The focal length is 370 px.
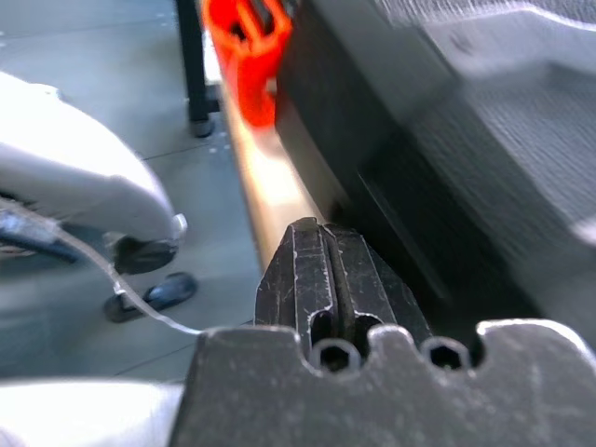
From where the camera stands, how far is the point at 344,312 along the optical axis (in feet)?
0.207

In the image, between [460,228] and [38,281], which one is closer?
[460,228]

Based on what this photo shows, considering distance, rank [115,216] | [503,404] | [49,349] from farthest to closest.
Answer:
1. [49,349]
2. [115,216]
3. [503,404]

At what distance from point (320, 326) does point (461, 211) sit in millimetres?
33

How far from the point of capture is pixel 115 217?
38.9cm

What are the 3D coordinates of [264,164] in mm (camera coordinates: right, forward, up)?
(-10, 123, 19)

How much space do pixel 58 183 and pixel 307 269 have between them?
31.9 centimetres

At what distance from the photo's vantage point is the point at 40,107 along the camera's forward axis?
303 millimetres

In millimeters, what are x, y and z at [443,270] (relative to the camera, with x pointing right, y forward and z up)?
(28, 68, -9)

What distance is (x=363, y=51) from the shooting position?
3.02 inches

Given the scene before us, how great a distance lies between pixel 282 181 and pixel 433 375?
0.084 metres

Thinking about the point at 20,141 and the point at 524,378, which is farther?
the point at 20,141

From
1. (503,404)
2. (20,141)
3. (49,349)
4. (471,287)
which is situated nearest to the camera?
(503,404)

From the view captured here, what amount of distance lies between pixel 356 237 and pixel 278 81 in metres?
0.059

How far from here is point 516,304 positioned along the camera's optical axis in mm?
65

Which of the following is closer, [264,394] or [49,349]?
[264,394]

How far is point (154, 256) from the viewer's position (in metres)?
0.552

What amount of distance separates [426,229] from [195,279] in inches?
30.71

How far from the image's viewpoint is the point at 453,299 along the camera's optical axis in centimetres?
6.8

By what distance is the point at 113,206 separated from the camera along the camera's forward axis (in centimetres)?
37.2

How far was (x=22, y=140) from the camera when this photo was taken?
280 millimetres

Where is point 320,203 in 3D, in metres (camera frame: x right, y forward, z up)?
(0.009, 0.113, 0.006)

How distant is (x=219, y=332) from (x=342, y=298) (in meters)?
0.023
